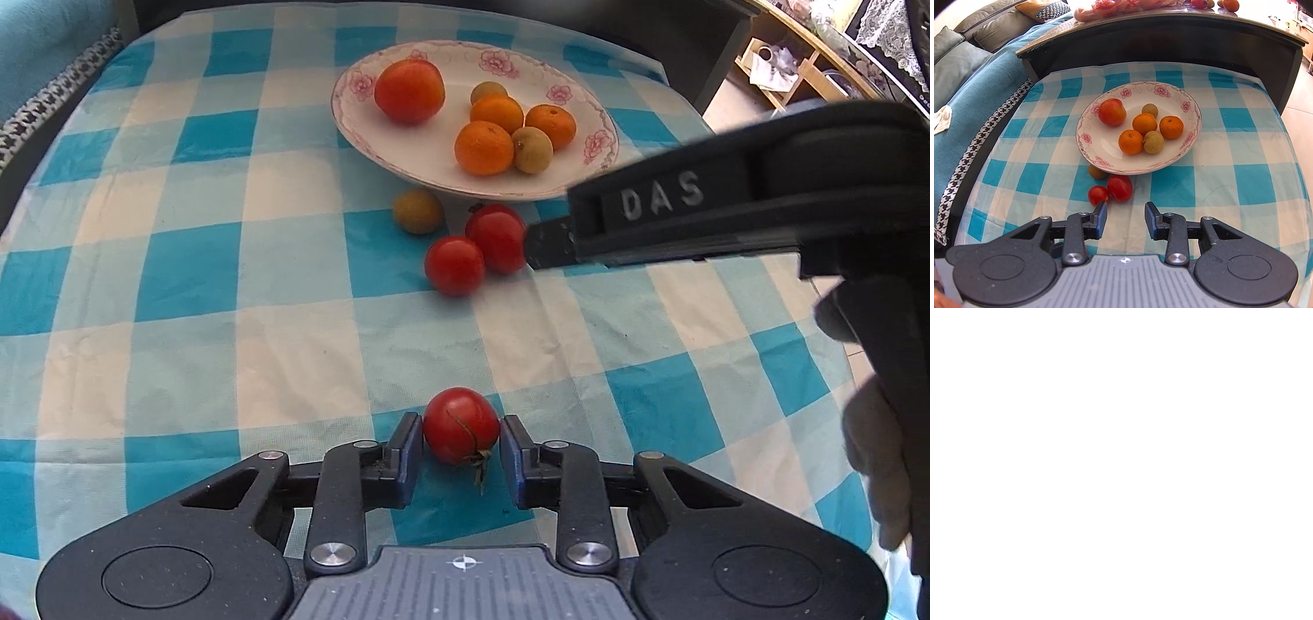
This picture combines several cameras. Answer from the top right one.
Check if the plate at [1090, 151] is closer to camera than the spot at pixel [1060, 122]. yes
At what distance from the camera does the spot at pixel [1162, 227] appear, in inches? 3.7 in
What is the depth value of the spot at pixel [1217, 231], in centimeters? 7.8 cm
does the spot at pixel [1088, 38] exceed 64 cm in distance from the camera no
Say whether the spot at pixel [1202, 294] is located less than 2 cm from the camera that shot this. no
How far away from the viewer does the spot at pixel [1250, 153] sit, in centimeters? 20.2 cm
